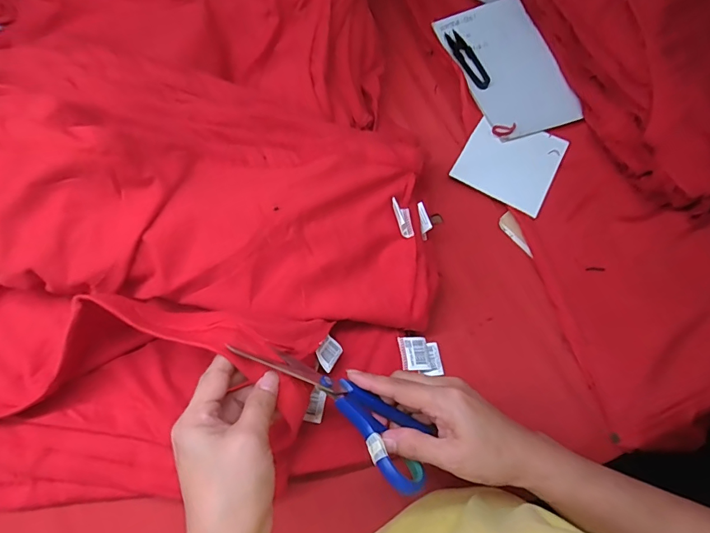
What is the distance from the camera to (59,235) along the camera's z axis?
0.344 meters

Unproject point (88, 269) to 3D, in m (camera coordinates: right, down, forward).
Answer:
(-0.222, 0.002, 0.356)

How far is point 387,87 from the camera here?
0.548 metres

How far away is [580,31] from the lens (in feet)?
1.734

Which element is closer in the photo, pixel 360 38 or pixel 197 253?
pixel 197 253

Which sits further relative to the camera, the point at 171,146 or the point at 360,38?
the point at 360,38

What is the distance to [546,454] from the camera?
315mm

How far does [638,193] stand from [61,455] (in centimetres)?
65.0

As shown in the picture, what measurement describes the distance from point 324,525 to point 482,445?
16.4cm

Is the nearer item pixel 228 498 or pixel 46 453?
pixel 228 498

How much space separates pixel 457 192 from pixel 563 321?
17.8 cm

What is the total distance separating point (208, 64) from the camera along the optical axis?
43.7cm

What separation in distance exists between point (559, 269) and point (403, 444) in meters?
0.260

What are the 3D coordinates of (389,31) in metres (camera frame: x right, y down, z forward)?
(0.046, -0.314, 0.582)

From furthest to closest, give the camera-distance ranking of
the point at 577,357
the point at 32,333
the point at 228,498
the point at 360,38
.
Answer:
the point at 360,38
the point at 577,357
the point at 32,333
the point at 228,498

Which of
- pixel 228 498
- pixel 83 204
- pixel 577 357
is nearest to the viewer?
pixel 228 498

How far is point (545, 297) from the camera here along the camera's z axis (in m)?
0.447

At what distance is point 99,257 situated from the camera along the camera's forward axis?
0.354m

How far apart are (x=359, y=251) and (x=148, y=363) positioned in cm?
21.8

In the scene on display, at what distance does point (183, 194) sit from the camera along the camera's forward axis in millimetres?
365

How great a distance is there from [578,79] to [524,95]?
0.069 meters

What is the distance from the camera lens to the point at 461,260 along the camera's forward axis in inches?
18.59

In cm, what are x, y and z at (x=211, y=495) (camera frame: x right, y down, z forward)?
(-8.1, 12.9, 24.0)
